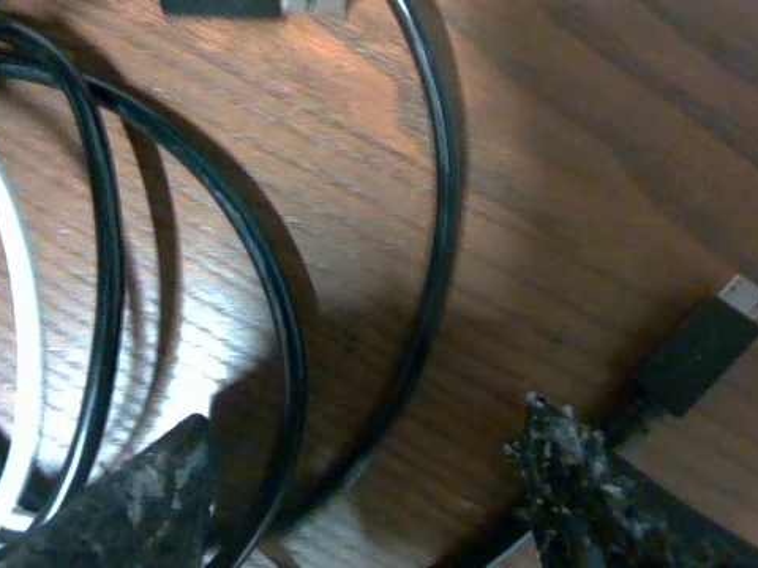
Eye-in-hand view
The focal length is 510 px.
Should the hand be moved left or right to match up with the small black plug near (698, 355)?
right
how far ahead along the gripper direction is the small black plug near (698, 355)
It's 0.6 centimetres.
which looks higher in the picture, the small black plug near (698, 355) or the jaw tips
In the picture, the small black plug near (698, 355) appears higher than the jaw tips.
